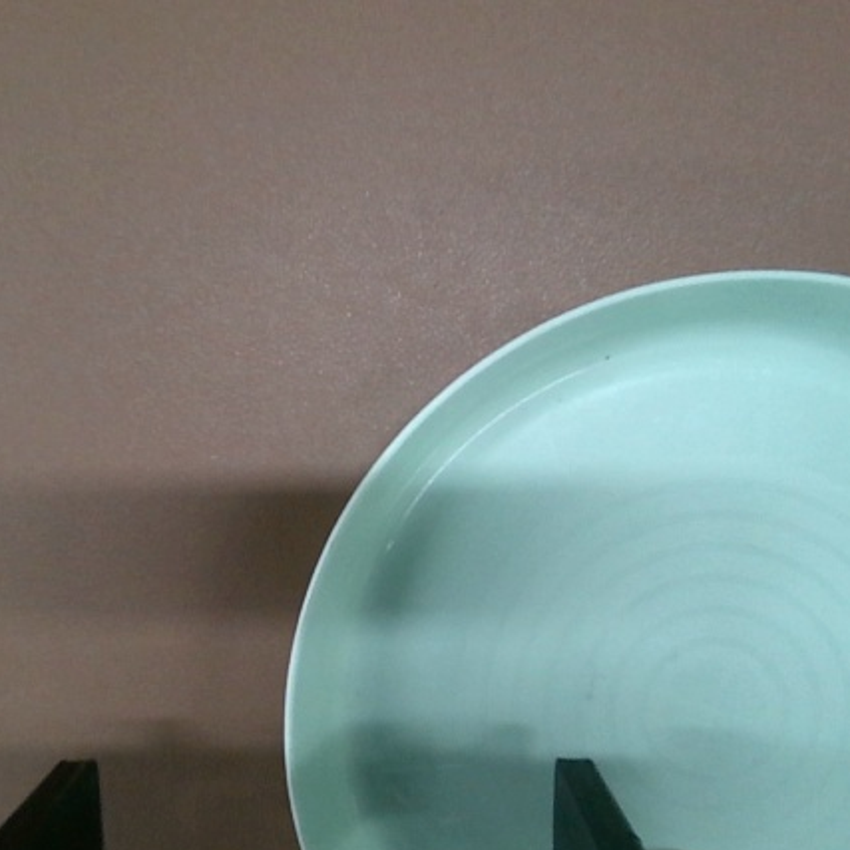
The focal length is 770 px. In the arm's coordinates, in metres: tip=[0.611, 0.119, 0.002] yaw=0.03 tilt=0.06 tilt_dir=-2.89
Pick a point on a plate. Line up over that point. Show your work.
Plate: at (685, 546)
Where the gripper would land: (329, 774)
Error right in the picture ≈ 0.077 m
Error up in the picture ≈ 0.048 m
Picture right, in the arm's axes = (cos(yaw), sin(yaw)) = (cos(0.03), sin(0.03)) = (1.000, 0.030)
Picture up, in the arm's axes = (-sin(yaw), cos(yaw)) = (-0.030, 1.000)
Move = error right × picture right + error up × picture up = 0.077 × (1.000, 0.030) + 0.048 × (-0.030, 1.000) = (0.076, 0.050) m
Goal = tip + move = (0.611, 0.119) + (0.076, 0.050) = (0.687, 0.169) m
Length of the move = √(0.076² + 0.050²) = 0.091 m
Lined up before the move (within 0.02 m)? 0.091 ≥ 0.02, so no
